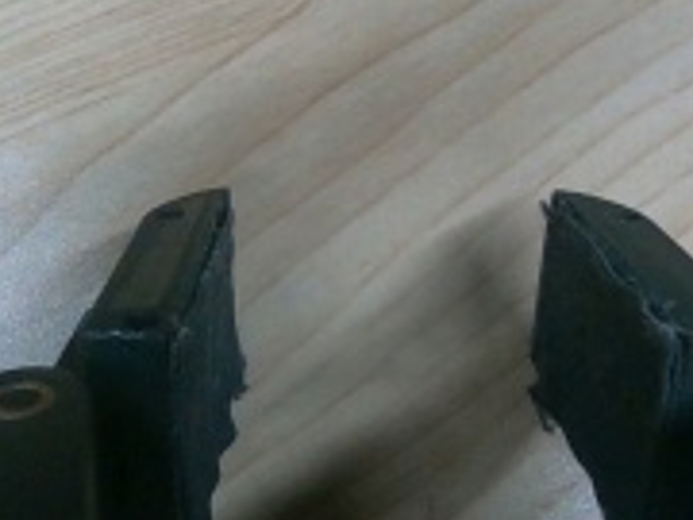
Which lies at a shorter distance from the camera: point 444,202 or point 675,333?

point 675,333

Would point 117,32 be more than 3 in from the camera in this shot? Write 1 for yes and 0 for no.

1

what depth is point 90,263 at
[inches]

about 4.4 in

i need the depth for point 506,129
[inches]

about 4.8 in

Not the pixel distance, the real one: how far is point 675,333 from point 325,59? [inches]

about 2.8 in

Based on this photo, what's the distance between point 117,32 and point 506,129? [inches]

about 2.3 in

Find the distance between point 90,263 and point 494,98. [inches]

about 2.4 in

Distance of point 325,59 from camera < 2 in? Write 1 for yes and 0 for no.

0

